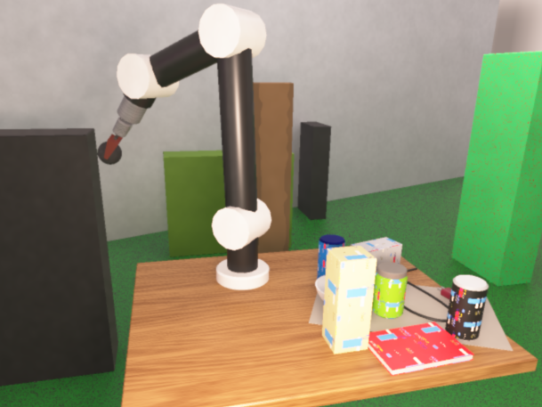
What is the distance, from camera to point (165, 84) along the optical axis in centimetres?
110.2

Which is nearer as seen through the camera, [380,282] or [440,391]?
[380,282]

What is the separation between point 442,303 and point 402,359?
0.279m

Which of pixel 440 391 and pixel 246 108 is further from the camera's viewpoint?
pixel 440 391

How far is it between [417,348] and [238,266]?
464 mm

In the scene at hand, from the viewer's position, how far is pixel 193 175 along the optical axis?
2868 millimetres

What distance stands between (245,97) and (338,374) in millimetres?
615

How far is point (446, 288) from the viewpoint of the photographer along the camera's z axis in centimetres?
107.2

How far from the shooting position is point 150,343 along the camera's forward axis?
0.865 metres

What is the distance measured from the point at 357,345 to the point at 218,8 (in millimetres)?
745

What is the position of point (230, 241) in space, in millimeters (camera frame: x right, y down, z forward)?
(-98, 94, 1068)

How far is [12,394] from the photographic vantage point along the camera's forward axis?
1.671 m

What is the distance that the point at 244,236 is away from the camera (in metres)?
1.045

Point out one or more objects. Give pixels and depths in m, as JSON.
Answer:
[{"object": "jar", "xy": [389, 289], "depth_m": 0.943}, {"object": "box", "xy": [348, 298], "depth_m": 0.812}, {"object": "ball", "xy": [112, 157], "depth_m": 1.240}, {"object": "book", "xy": [416, 348], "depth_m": 0.841}]

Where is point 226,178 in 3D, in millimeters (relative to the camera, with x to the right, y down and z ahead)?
(-107, -59, 1053)

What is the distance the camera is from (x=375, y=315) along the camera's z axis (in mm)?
980

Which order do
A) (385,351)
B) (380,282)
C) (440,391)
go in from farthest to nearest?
(440,391)
(380,282)
(385,351)

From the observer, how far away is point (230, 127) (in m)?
1.010
